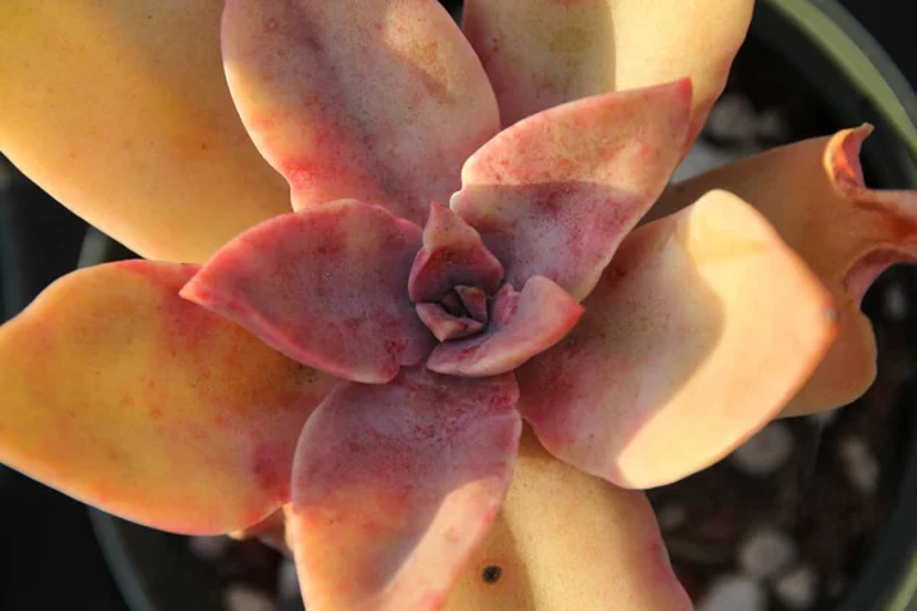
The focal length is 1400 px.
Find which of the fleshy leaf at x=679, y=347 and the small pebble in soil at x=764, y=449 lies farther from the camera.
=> the small pebble in soil
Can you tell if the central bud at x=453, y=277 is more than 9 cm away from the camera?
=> yes
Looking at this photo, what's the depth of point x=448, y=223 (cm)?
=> about 15.8 cm
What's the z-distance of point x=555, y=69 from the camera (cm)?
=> about 17.5 cm
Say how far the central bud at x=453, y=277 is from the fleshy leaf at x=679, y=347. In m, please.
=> about 0.030 m
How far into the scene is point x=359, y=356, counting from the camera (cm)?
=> about 16.0 cm
